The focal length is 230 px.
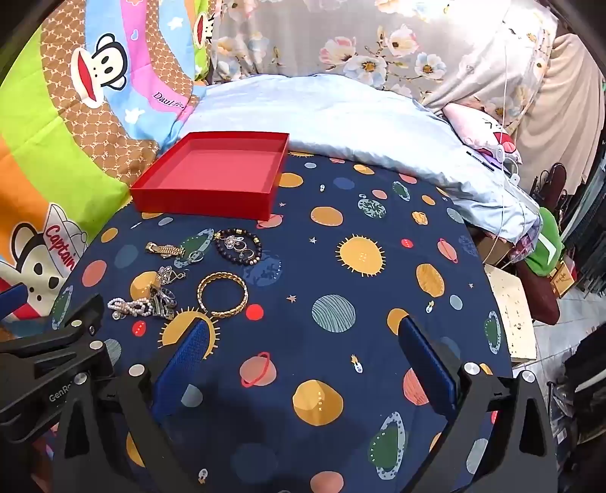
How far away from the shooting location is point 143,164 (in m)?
0.389

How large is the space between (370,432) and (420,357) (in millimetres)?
146

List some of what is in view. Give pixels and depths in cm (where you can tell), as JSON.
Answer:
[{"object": "floral pillow", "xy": [379, 49]}, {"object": "pale blue blanket", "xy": [341, 121], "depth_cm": 59.0}, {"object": "planet-print sheet", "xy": [341, 288], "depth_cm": 27.7}]

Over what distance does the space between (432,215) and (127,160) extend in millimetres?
628

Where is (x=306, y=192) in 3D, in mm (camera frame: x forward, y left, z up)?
(396, -5, 108)

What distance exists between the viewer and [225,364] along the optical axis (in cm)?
20.2

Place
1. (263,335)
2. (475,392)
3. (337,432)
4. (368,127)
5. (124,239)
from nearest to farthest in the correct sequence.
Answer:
(475,392) → (337,432) → (263,335) → (124,239) → (368,127)

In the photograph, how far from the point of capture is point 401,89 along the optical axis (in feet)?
3.049

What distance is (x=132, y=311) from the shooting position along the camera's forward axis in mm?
210

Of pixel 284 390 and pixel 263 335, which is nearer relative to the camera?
pixel 284 390

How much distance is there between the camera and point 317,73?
943 millimetres

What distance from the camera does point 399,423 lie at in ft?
0.569

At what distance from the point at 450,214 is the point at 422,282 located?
0.772ft

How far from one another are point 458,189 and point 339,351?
1.740ft

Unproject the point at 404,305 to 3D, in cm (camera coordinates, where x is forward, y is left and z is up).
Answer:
(26.9, -12.4, -6.2)

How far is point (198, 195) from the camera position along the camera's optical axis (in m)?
0.301

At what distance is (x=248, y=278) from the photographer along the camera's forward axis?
0.273 m

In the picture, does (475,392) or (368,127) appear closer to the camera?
(475,392)
